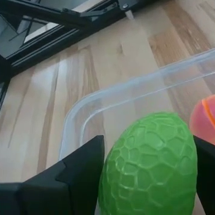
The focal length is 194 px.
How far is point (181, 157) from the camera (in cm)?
7.3
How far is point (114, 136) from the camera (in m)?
0.230
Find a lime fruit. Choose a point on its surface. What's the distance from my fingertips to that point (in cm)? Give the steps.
Where the fingertips would meet: pixel (144, 141), depth ≈ 10.9 cm
Lime fruit: pixel (150, 164), depth ≈ 7.2 cm
Ahead = object depth − fingertip depth = 7.2 − 10.9 = -3.7 cm
Right of the fingertips ≈ -0.1 cm
Down from the fingertips ≈ 0.2 cm
Total distance = √(ahead² + right² + down²) = √((-3.7)² + (-0.1)² + 0.2²) = 3.7 cm
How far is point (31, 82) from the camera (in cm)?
39.4
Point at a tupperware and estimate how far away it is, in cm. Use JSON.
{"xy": [131, 84], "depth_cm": 16.7}
